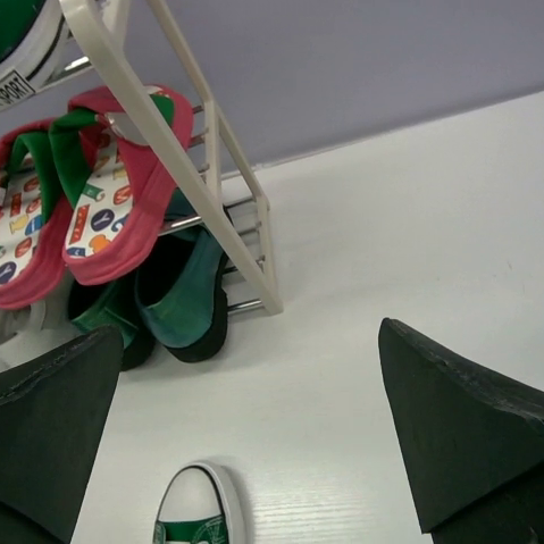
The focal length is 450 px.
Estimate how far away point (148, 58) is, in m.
0.577
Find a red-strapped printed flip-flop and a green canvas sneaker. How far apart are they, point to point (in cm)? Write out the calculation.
Red-strapped printed flip-flop: at (24, 228), depth ~ 42.6 cm
Green canvas sneaker: at (200, 510), depth ~ 42.1 cm
Difference in the image plane ~ 31.6 cm
Depth difference = 42.6 - 42.1 = 0.5 cm
Distance = sqrt(difference in the image plane**2 + depth difference**2) = sqrt(31.6**2 + 0.5**2) = 31.6 cm
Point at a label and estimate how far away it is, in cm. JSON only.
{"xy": [14, 89], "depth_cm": 27.1}
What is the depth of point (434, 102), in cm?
62.6
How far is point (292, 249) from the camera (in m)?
0.601
